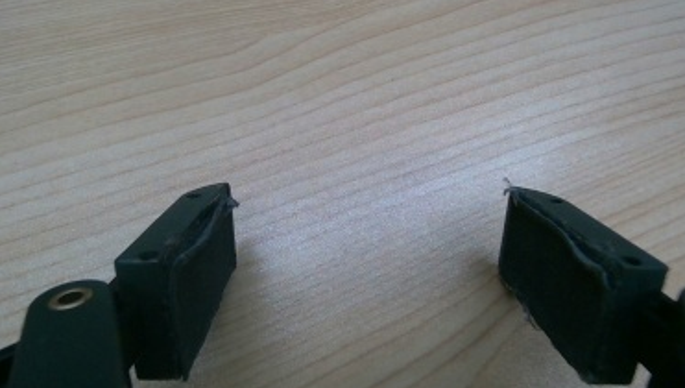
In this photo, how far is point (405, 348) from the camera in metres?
0.10

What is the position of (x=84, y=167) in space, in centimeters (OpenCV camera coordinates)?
(-7.9, -0.8, 12.0)

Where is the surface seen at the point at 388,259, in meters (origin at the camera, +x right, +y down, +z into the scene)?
(0.013, 0.018, 0.113)

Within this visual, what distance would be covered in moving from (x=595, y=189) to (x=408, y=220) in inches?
2.41

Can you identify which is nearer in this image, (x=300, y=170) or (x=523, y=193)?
(x=523, y=193)

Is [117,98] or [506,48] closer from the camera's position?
[117,98]

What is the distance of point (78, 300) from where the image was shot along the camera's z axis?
0.207 ft

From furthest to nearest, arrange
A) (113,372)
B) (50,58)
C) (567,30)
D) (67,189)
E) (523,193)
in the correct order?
1. (567,30)
2. (50,58)
3. (67,189)
4. (523,193)
5. (113,372)

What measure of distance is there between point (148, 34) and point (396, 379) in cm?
14.3

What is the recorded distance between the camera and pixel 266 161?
12.4 centimetres

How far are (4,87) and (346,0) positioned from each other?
127mm

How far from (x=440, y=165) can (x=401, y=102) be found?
0.03 m

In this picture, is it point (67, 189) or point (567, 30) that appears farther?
point (567, 30)

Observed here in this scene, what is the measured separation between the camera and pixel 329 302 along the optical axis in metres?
0.11

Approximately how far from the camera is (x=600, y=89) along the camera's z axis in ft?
0.48

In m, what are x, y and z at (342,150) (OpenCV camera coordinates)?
(0.000, -0.014, 0.128)

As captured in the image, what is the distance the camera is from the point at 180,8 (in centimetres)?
15.3

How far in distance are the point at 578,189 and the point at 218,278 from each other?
111 millimetres

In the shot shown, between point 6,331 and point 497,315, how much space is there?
0.13 m

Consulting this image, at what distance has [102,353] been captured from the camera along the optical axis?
0.05 metres

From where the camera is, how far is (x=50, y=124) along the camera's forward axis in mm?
126

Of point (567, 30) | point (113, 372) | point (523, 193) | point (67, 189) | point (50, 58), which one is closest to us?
point (113, 372)

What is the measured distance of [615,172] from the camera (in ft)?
0.43
